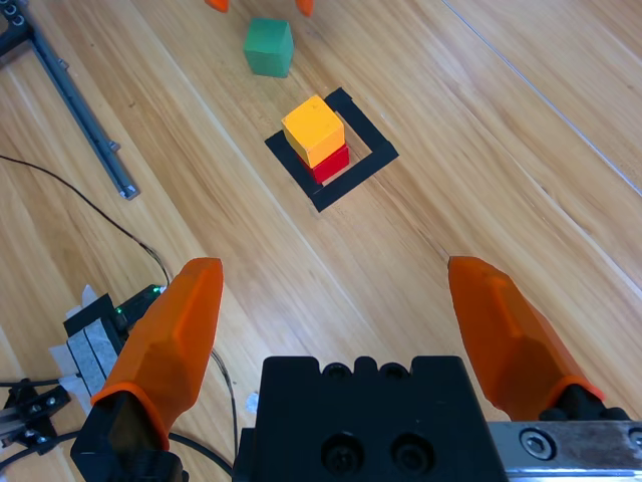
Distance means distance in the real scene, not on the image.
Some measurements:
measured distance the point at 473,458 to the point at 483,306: 6.4 cm
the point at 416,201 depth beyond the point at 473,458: 33.0 cm
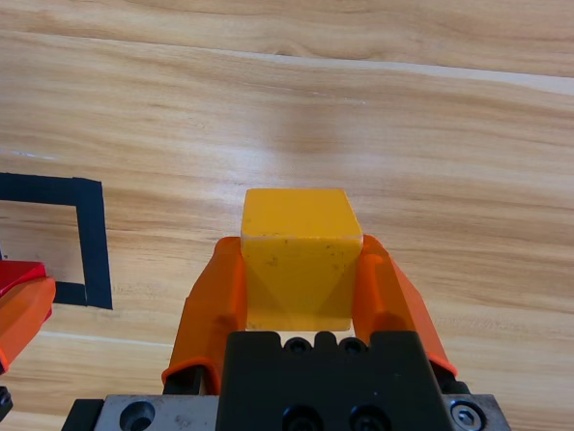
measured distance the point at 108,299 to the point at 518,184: 30.0 cm
